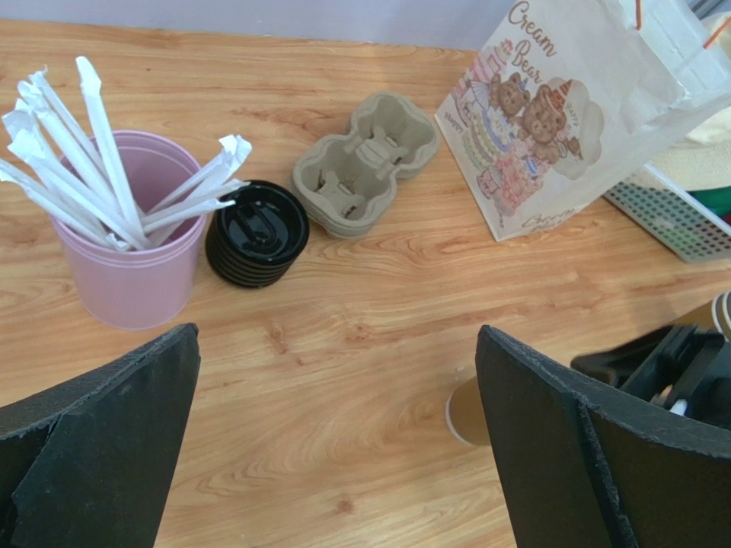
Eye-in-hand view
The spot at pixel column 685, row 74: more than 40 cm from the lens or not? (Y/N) Y
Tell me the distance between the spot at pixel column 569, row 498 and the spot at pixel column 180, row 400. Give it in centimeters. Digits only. 9
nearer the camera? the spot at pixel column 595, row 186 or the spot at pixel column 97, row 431 spot at pixel column 97, row 431
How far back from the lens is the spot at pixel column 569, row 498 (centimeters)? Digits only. 9
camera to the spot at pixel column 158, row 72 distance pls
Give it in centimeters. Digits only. 58
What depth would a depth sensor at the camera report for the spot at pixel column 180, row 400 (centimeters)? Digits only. 13
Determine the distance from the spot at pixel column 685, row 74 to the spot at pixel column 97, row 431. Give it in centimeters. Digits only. 58
